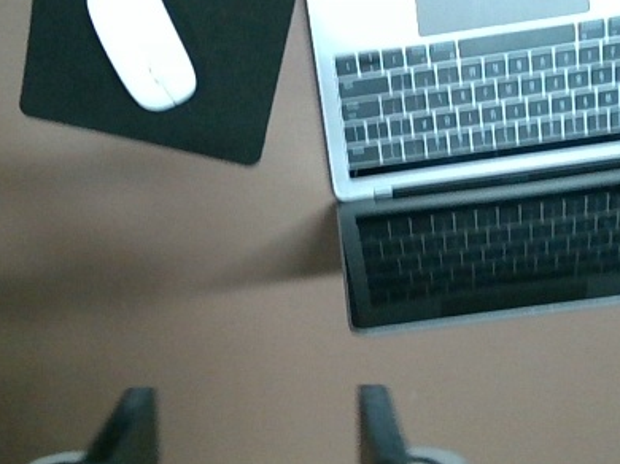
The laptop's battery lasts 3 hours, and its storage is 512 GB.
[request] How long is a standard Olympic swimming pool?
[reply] 50 metres.
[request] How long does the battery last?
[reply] 3 hours.
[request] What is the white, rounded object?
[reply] It is a computer mouse.
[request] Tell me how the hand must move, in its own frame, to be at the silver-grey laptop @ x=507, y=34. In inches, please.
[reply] 7.0 in to the right, 6.0 in up, 13.3 in forward
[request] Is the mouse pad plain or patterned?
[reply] The mouse pad is plain, with no visible pattern.
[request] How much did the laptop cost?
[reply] I can't tell the laptop's price from the photo.
